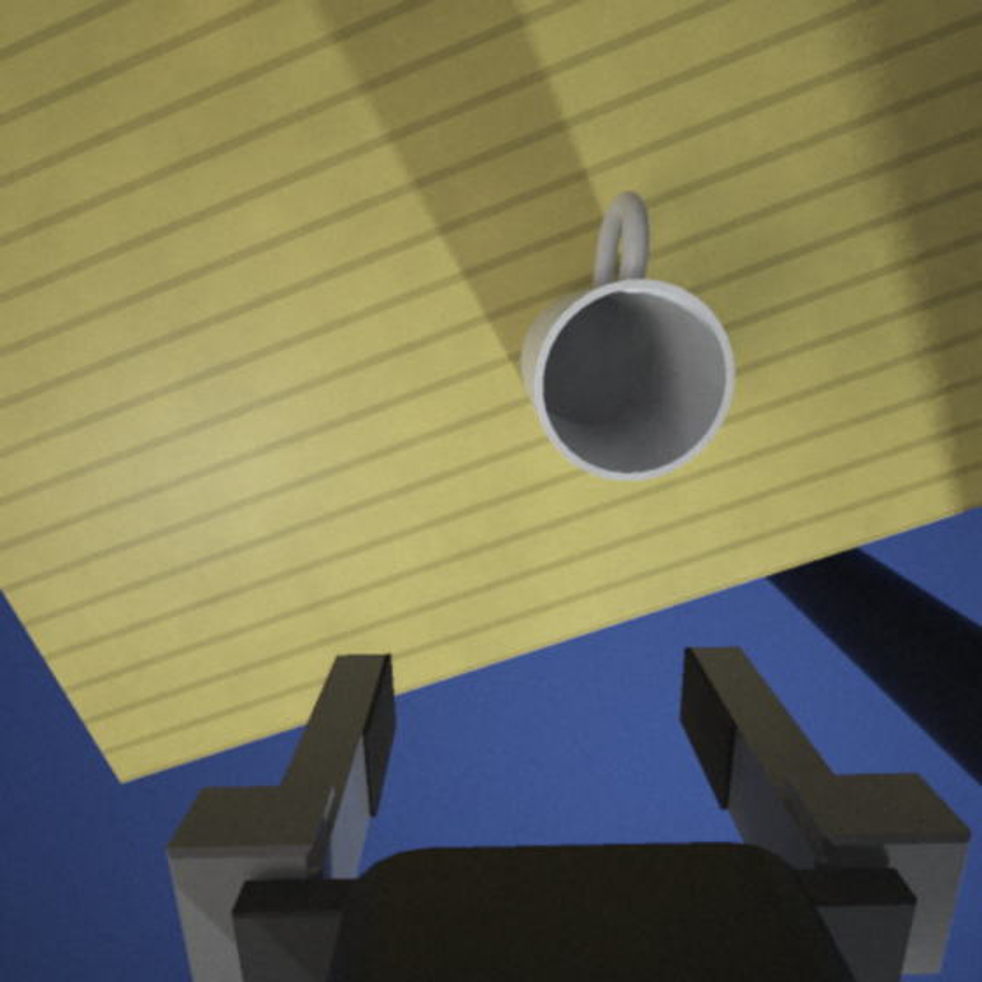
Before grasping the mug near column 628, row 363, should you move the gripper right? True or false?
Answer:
True.
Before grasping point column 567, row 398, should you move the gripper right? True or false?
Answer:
True.
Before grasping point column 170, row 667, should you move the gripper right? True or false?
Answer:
False.
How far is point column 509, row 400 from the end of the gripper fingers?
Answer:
8.6 inches.
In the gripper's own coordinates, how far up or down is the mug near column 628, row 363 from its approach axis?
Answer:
Up: 2.3 inches.
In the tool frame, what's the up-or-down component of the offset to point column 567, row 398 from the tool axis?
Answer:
Up: 1.6 inches.
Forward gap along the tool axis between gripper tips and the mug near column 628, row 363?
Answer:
8.3 inches.
